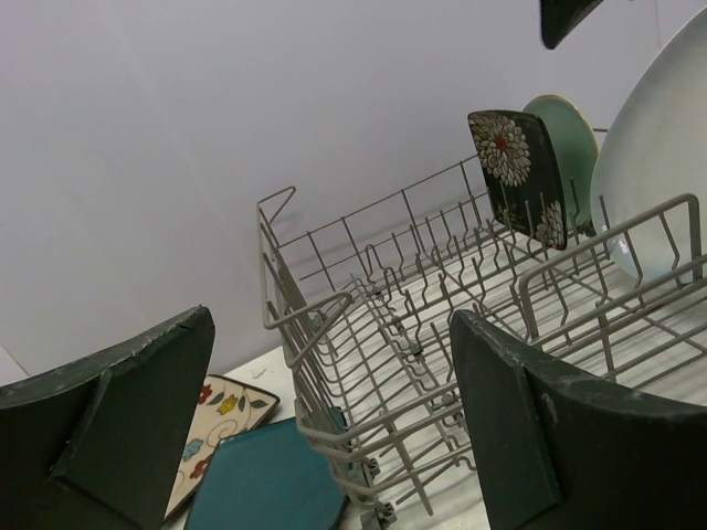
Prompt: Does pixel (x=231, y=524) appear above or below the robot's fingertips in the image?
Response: Pixel (x=231, y=524) appears below the robot's fingertips in the image.

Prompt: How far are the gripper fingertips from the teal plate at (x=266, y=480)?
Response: About 39.3 centimeters from the teal plate at (x=266, y=480).

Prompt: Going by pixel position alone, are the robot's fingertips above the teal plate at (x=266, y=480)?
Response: Yes.

